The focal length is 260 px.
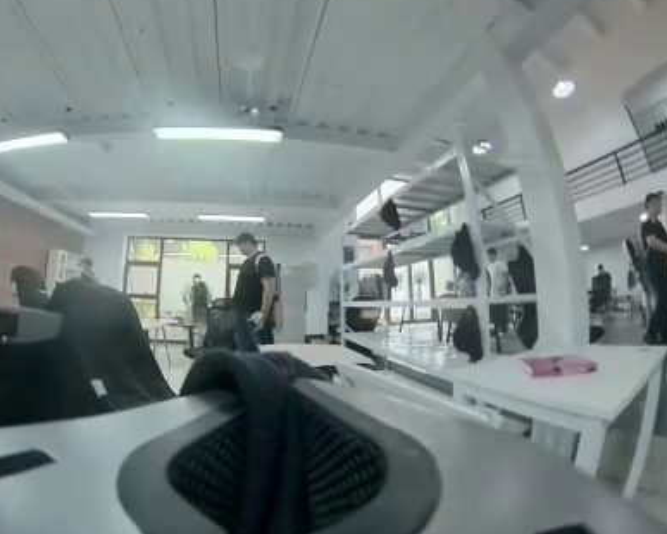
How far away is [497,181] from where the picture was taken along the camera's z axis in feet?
5.637

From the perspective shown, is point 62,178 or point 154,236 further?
point 154,236

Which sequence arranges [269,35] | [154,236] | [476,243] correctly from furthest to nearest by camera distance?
[154,236]
[269,35]
[476,243]

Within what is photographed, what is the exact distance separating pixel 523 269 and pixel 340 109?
2.184 metres

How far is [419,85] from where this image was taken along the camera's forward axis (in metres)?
2.021

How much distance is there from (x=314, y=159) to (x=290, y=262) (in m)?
2.865

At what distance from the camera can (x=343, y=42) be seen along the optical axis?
61.12 inches

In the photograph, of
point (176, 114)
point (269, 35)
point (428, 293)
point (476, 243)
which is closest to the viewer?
point (476, 243)

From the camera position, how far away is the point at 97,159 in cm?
241.4

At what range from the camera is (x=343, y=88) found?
6.699 ft

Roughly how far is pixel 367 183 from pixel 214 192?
246.5 cm

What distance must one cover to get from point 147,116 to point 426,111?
9.183 ft

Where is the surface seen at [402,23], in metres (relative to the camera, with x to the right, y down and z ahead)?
(0.552, -1.699, 1.396)

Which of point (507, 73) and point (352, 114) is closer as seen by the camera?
point (507, 73)

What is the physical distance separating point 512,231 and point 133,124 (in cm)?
337.4

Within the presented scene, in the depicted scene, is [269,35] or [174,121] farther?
[174,121]

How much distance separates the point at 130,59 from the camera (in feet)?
4.231

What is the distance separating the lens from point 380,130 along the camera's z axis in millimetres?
2697

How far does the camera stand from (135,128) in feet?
6.315

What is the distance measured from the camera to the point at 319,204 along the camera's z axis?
14.475 ft

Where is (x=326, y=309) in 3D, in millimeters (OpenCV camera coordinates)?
(-146, 964, 5873)

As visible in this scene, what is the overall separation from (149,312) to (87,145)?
354.3cm

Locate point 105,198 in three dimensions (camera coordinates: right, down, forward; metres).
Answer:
(-3.784, -1.120, 3.260)
